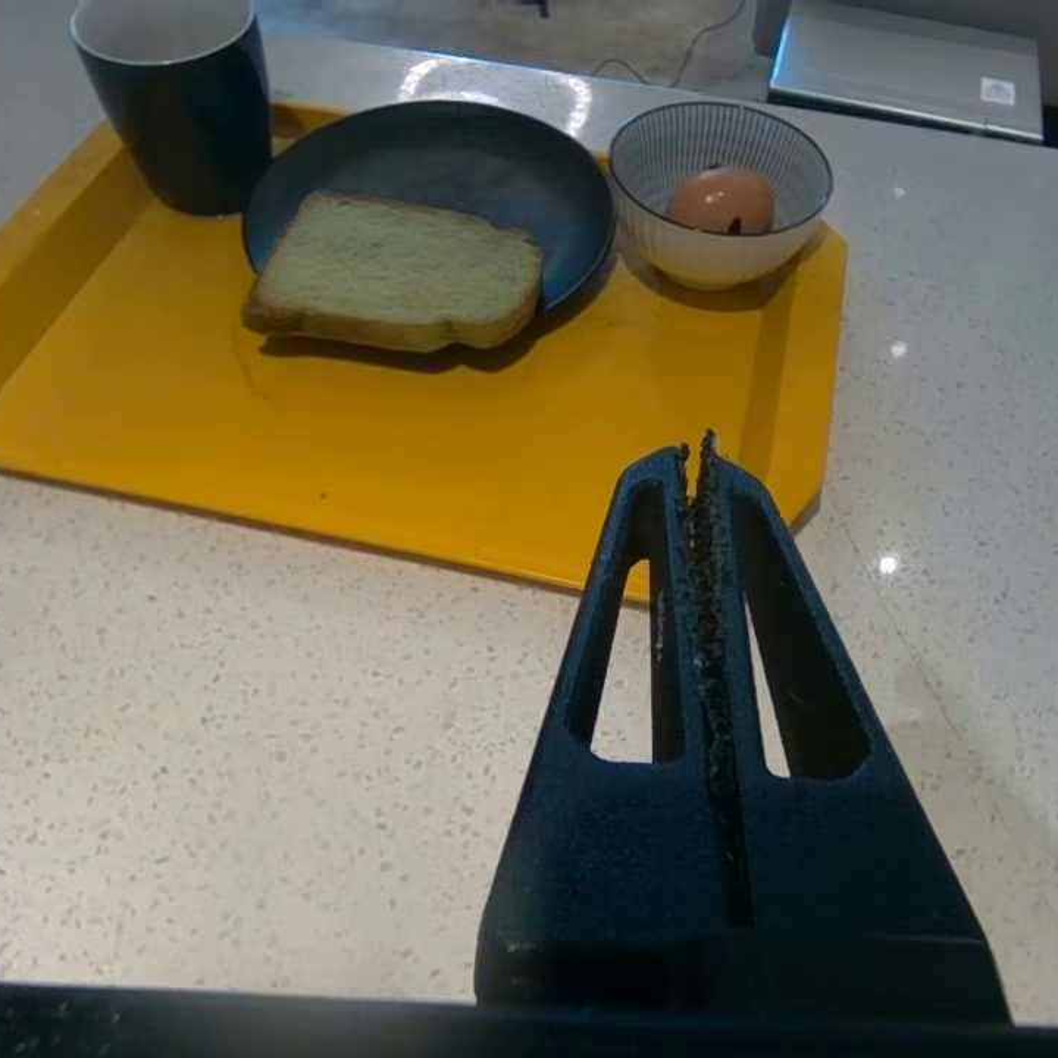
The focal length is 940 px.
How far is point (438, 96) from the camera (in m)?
0.610
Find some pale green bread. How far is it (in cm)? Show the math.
Location: (406, 276)
Edge pixels: (268, 260), (538, 293)
Apparent span = √((538 − 268)² + (293 − 260)²) = 272 px
True span ≈ 13.6 cm
Distance = focal length × true span / apparent span = 940 × 13.6 / 272 = 47.0 cm
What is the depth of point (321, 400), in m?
0.458
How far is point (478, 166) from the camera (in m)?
0.553
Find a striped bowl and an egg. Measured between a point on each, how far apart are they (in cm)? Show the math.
Striped bowl: at (686, 137), depth ≈ 51.3 cm
Egg: at (726, 196), depth ≈ 49.4 cm
Gap in the image plane ≈ 4.4 cm
Depth gap = 51.3 − 49.4 = 1.9 cm
Distance = √(gap in the image plane² + depth gap²) = √(4.4² + 1.9²) = 4.8 cm
